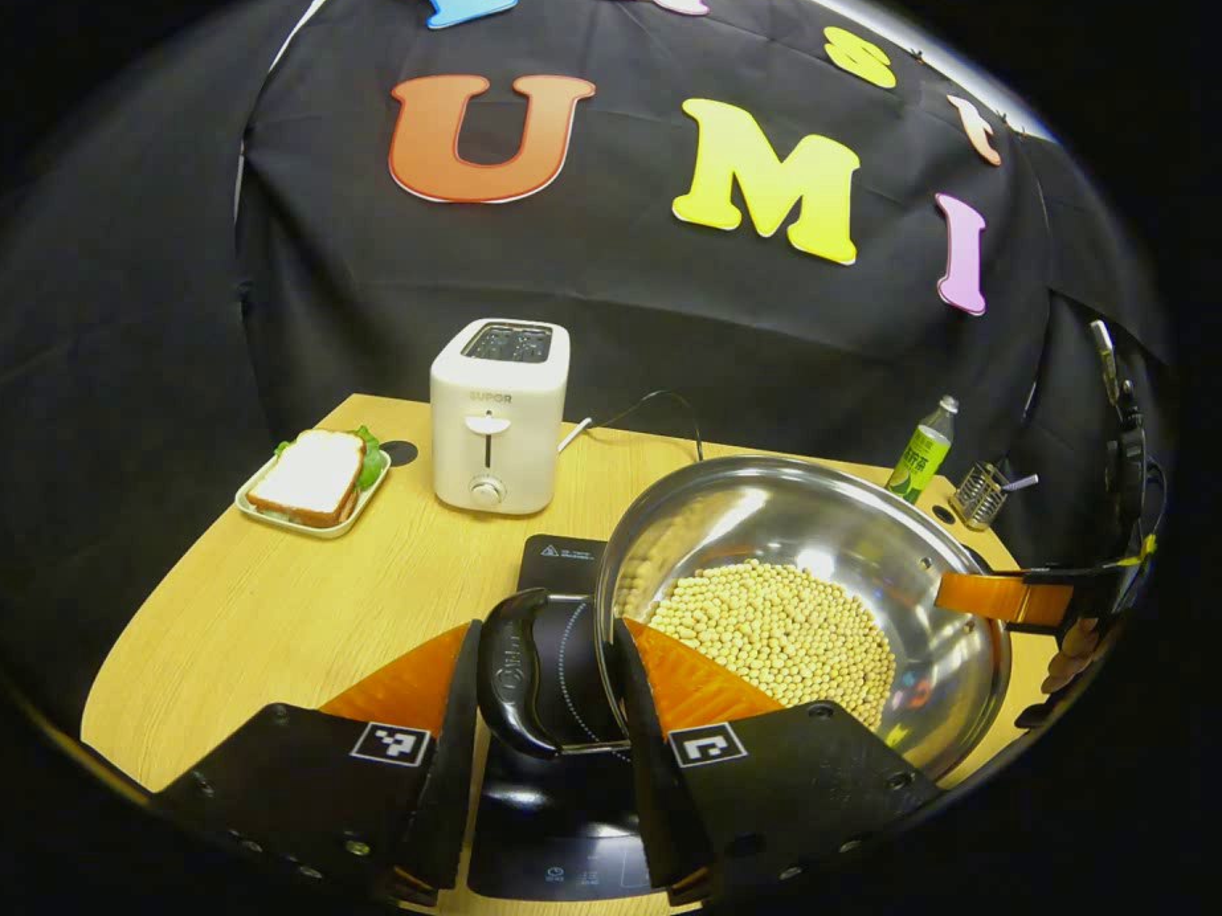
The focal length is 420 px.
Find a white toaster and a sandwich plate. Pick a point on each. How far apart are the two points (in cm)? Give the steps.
White toaster: pixel (497, 413), depth ~ 34.2 cm
Sandwich plate: pixel (314, 479), depth ~ 34.5 cm
Gap in the image plane ~ 18.9 cm
Depth gap = 34.5 - 34.2 = 0.3 cm
Distance = sqrt(gap in the image plane**2 + depth gap**2) = sqrt(18.9**2 + 0.3**2) = 18.9 cm
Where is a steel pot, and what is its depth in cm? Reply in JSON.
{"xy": [844, 519], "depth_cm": 23.5}
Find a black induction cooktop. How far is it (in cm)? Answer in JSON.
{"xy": [555, 561], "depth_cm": 30.5}
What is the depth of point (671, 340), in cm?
62.3
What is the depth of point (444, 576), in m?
0.326
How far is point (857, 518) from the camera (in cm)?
23.2
